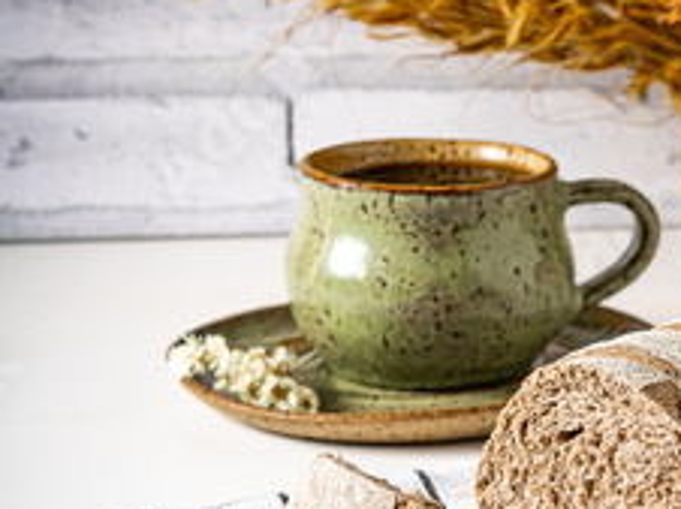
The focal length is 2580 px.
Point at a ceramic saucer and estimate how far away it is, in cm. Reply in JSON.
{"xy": [381, 402], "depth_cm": 88.7}
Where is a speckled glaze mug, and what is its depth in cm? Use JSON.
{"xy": [444, 260], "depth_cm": 86.5}
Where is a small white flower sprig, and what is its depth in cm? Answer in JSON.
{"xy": [245, 371], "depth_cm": 88.5}
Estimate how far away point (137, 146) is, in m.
1.15
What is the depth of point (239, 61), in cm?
114.3
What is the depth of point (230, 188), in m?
1.17
